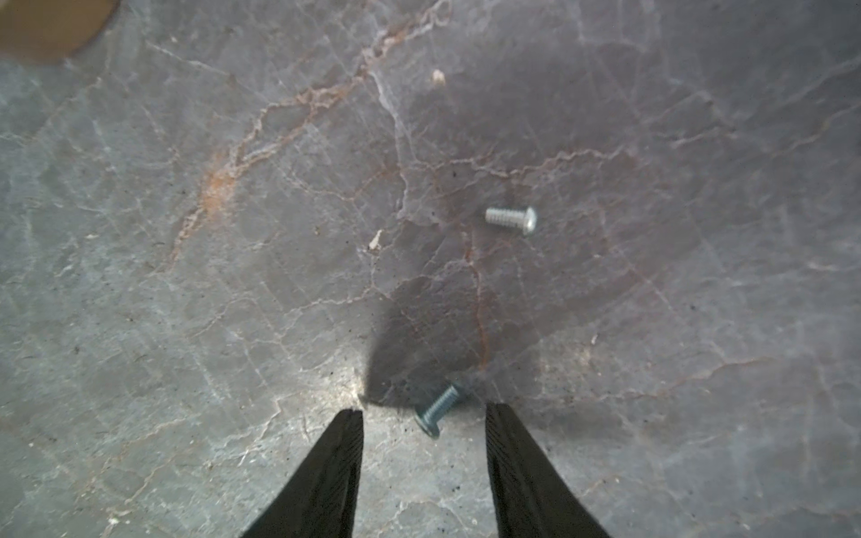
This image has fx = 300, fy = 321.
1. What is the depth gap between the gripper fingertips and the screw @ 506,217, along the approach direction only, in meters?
0.019 m.
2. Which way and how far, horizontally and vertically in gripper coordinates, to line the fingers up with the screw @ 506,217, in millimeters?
23 mm right, 60 mm up.
